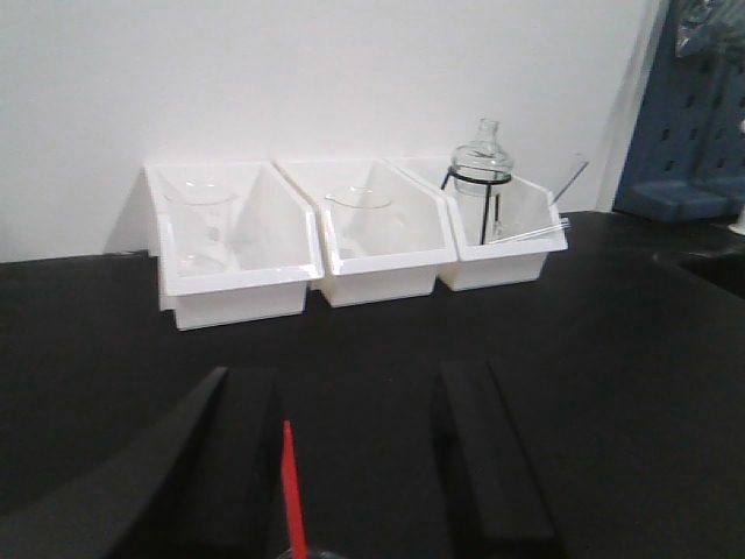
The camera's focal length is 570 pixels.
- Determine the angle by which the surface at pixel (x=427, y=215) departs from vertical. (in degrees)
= 19
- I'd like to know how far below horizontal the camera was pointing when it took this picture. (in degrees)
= 27
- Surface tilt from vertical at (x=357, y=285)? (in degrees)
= 11
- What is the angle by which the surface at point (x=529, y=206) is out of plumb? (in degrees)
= 11
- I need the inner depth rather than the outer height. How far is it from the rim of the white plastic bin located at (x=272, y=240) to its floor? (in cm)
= 9.6
